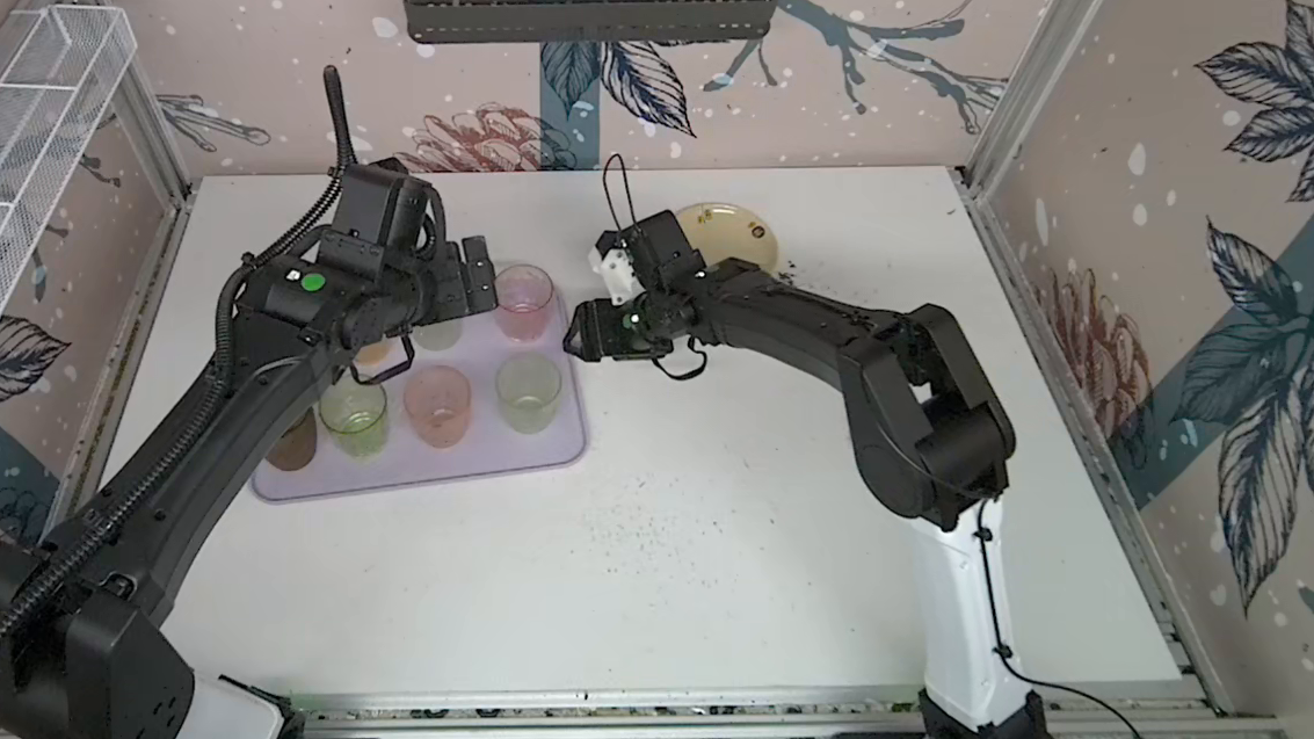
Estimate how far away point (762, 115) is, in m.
1.194
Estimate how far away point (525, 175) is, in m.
1.256
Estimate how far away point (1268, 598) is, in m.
0.777
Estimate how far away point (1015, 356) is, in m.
1.042
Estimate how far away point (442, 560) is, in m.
0.888
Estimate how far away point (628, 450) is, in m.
0.947
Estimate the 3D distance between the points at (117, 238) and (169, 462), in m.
0.839
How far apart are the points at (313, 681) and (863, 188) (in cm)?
95.4
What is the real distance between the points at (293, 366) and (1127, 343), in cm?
93.2
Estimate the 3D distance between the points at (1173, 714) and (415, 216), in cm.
86.4
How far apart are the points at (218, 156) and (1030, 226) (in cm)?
115.3
